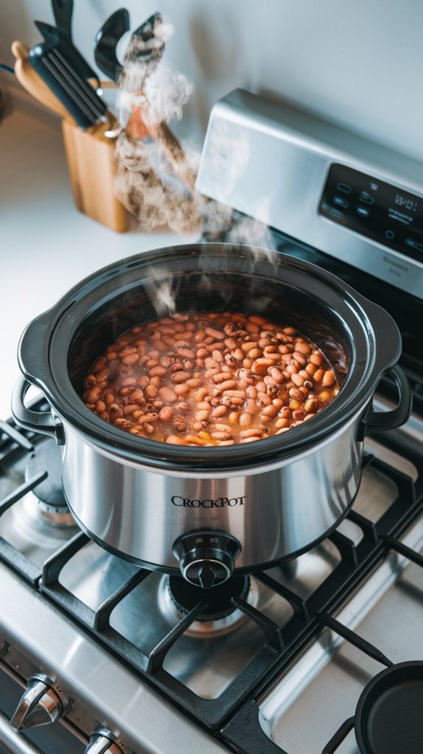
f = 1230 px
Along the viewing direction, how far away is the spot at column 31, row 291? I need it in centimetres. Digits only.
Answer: 170.8
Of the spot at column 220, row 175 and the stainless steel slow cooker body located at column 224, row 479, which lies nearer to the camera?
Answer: stainless steel slow cooker body located at column 224, row 479
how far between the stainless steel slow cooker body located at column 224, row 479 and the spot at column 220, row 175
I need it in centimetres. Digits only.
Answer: 56.6
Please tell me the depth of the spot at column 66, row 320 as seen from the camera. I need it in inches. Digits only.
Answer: 50.2
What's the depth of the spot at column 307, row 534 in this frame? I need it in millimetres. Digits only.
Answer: 1251
